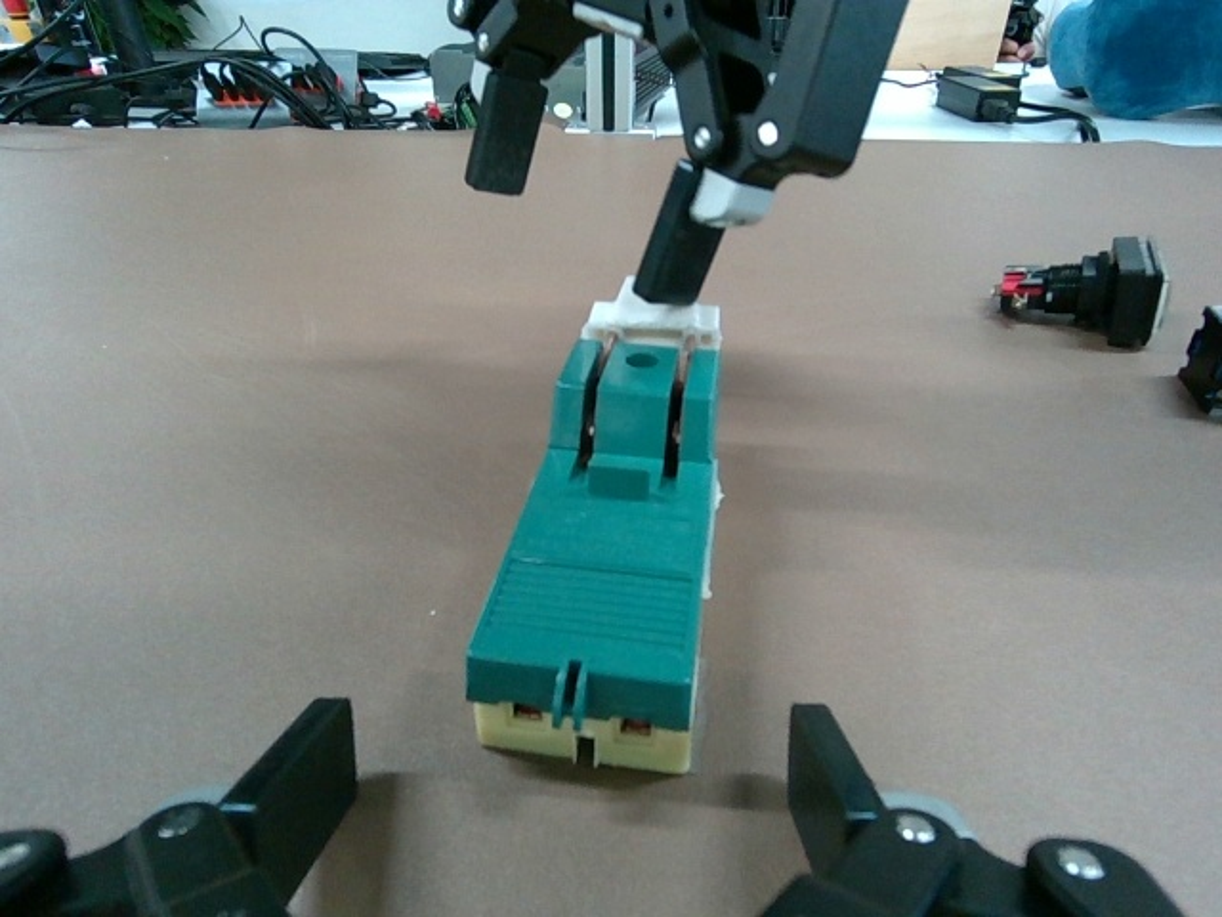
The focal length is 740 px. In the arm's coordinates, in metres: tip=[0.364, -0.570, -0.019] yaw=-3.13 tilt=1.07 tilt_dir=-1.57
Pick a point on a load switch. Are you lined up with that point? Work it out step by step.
Load switch: at (606, 554)
Where the gripper would land if it went straight down: (570, 746)
Gap right in the image ≈ 0.009 m
Gap up in the image ≈ 0.022 m
Image right, in the arm's axes = (cos(yaw), sin(yaw)) = (cos(-3.13), sin(-3.13)) = (-1.000, -0.012)
Image up, in the arm's axes = (-sin(yaw), cos(yaw)) = (0.012, -1.000)
Move = gap right × image right + gap up × image up = 0.009 × (-1.000, -0.012) + 0.022 × (0.012, -1.000) = (-0.009, -0.022) m
New position = tip + move = (0.364, -0.570) + (-0.009, -0.022) = (0.355, -0.592) m
Distance to move = √((-0.009)² + (-0.022)²) = 0.024 m
Lined up (within 0.02 m)? 0.024 ≥ 0.02, so no
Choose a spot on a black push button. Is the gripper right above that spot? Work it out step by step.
Black push button: at (1089, 291)
Where the gripper would land if it went straight down: (570, 746)
Gap right in the image ≈ 0.218 m
Gap up in the image ≈ 0.204 m
Image right, in the arm's axes = (cos(yaw), sin(yaw)) = (cos(-3.13), sin(-3.13)) = (-1.000, -0.012)
Image up, in the arm's axes = (-sin(yaw), cos(yaw)) = (0.012, -1.000)
Move = gap right × image right + gap up × image up = 0.218 × (-1.000, -0.012) + 0.204 × (0.012, -1.000) = (-0.216, -0.207) m
New position = tip + move = (0.364, -0.570) + (-0.216, -0.207) = (0.148, -0.777) m
Distance to move = √((-0.216)² + (-0.207)²) = 0.299 m
Lined up (within 0.02 m)? 0.299 ≥ 0.02, so no
